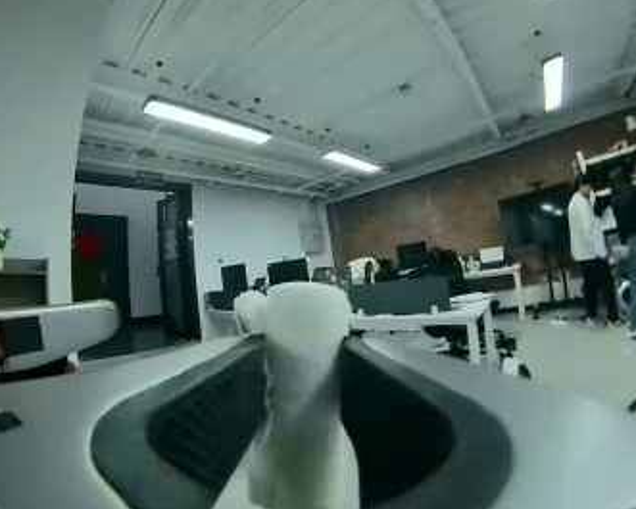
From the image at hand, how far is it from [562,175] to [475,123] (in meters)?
1.445

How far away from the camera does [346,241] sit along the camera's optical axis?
5.582 meters

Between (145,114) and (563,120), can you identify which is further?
(563,120)

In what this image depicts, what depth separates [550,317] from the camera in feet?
11.007

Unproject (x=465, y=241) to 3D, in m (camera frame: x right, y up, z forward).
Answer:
(2.317, 0.155, 4.322)

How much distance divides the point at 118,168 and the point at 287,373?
413.9 centimetres

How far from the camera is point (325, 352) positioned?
0.112 metres

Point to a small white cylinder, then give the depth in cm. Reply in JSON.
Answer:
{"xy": [302, 388], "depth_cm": 11.2}

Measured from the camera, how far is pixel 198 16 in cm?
139.5

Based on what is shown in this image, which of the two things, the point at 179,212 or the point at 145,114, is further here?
the point at 179,212

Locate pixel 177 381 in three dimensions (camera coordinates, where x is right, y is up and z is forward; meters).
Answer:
(-0.036, -0.035, 0.071)

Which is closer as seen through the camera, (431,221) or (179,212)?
(179,212)

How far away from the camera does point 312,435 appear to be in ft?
0.379

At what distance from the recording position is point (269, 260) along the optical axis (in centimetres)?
502.0

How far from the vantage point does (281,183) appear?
4919 millimetres

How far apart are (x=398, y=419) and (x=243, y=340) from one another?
6.0 centimetres

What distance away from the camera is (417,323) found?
1.983 meters

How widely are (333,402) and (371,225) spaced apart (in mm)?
5323
